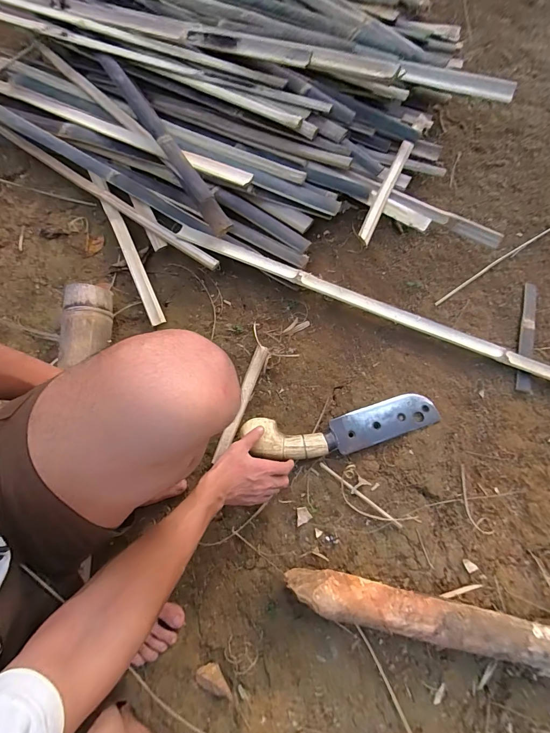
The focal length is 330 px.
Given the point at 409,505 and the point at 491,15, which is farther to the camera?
the point at 491,15

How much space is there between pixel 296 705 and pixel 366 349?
2.063 ft

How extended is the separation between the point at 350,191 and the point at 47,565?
0.782 meters

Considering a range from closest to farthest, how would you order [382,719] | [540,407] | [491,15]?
[382,719], [540,407], [491,15]

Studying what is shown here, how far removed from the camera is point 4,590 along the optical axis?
31.9 cm

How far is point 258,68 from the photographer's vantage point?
71.1cm

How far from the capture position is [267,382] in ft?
2.214

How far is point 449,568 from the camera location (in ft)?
1.983

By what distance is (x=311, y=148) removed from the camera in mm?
708

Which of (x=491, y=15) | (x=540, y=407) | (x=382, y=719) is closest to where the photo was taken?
(x=382, y=719)

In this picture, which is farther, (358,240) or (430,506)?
(358,240)

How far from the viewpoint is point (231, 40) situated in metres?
0.711

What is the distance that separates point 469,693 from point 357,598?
0.851ft

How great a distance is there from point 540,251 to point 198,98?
84.9cm

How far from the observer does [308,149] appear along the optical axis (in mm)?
709

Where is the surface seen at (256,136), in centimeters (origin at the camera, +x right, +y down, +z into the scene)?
(-4.1, -50.4, 73.3)

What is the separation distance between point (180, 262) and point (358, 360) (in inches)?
17.42

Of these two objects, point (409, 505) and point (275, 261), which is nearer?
point (409, 505)

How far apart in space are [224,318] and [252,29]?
0.662 metres

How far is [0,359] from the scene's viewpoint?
1.374ft

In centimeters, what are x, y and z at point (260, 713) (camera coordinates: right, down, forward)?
(-2.3, 56.7, 54.7)

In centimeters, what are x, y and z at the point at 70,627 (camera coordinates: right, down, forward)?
(-17.9, 22.8, 29.3)

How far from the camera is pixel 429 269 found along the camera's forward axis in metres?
0.742
